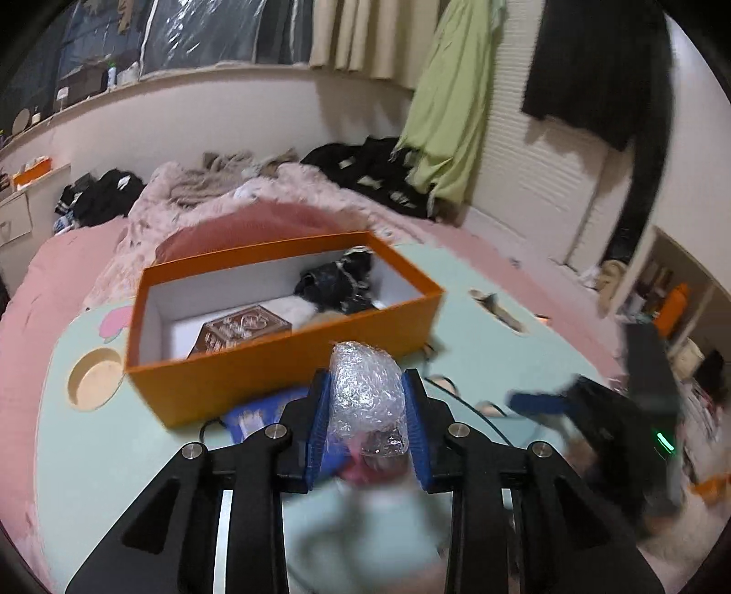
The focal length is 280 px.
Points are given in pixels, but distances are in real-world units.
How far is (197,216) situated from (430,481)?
61.9 centimetres

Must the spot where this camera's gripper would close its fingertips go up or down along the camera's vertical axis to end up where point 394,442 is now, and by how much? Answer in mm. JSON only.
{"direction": "down", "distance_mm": 21}

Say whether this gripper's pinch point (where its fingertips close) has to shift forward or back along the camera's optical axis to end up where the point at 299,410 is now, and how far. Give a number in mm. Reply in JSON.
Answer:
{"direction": "back", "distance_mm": 43}

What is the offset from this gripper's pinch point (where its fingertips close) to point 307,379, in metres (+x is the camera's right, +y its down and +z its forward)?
(-0.040, 0.018, 0.065)

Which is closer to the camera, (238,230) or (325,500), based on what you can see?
(325,500)

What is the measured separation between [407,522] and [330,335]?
131mm

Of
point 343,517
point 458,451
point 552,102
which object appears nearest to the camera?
point 458,451

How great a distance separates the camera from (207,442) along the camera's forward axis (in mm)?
155

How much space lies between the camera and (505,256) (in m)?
0.964

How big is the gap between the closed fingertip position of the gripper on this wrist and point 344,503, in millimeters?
87

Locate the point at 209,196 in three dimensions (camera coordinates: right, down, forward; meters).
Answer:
(-0.537, -0.384, 0.826)

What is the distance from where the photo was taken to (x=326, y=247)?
282 millimetres

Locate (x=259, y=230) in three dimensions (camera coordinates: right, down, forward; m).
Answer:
(-0.145, -0.106, 0.363)

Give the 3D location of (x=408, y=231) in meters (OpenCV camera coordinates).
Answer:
(0.135, -0.222, 0.808)

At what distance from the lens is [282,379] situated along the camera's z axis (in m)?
0.181

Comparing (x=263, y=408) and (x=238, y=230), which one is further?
(x=238, y=230)

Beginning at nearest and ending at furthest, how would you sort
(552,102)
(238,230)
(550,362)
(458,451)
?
(458,451) < (550,362) < (238,230) < (552,102)

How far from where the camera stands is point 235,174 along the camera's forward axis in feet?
3.120

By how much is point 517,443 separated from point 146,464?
28.0 cm

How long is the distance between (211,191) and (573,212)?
1234mm

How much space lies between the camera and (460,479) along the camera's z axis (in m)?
0.061

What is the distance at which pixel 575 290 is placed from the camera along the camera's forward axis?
71.7 centimetres

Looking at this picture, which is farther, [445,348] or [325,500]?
[445,348]

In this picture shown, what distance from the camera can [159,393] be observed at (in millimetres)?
133

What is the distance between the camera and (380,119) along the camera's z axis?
48.39 inches

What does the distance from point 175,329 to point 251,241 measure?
165 mm

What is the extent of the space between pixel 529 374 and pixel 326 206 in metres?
0.582
